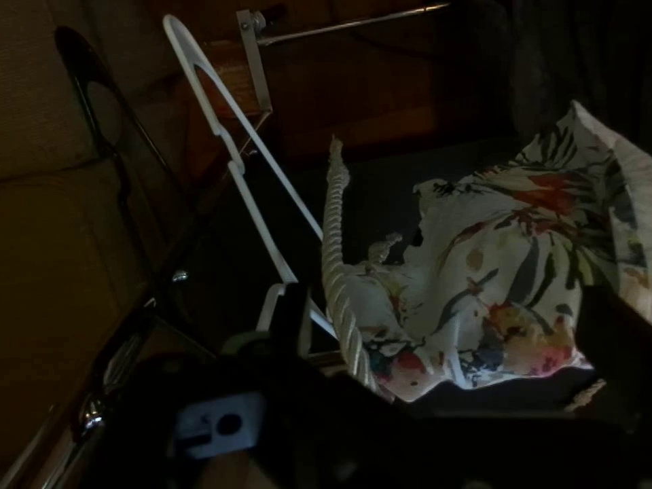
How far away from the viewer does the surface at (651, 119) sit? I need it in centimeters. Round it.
Around 48 centimeters
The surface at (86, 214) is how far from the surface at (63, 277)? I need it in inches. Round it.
Around 4 inches
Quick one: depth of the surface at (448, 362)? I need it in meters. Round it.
Around 0.24 meters
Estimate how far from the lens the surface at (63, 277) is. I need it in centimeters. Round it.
Around 68 centimeters
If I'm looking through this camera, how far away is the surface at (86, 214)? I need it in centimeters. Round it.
Around 65 centimeters
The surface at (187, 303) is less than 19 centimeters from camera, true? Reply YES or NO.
NO
